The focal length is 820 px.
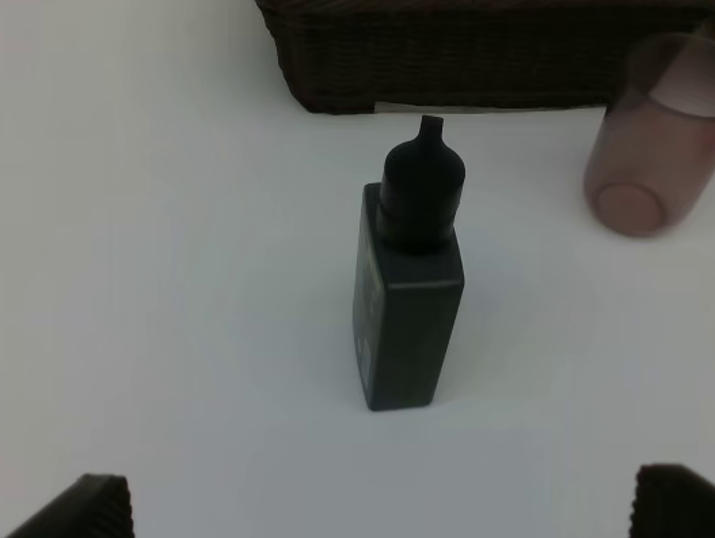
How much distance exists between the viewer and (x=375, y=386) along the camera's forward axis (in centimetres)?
38.9

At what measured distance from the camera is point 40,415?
1.308 ft

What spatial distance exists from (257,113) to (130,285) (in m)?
0.158

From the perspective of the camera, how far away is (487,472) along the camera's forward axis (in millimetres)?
393

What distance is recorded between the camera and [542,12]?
47.9 cm

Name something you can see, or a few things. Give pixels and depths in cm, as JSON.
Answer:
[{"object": "dark basket", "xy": [486, 33], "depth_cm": 49.0}, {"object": "cup", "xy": [666, 135], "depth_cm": 42.8}, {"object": "pump bottle", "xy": [409, 284], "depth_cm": 32.9}]

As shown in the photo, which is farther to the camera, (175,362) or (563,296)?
(563,296)

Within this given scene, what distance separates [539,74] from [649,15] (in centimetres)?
7.1

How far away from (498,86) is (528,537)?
288 millimetres

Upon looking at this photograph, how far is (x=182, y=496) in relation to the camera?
377 mm

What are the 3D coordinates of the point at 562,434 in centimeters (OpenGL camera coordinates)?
(10.2, -8.2, -40.8)

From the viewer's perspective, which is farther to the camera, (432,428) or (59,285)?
(59,285)

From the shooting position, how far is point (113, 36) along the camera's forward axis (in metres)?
0.589

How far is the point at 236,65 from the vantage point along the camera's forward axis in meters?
0.576

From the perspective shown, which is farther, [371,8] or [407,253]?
[371,8]

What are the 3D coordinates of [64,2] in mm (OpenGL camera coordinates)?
(-213, 193, -610)

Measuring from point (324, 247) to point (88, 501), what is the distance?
37.2 cm

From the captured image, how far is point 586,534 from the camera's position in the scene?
1.235 ft
